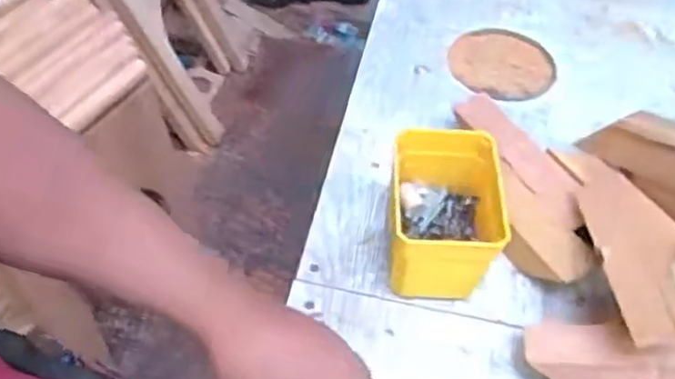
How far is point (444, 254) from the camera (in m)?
0.506
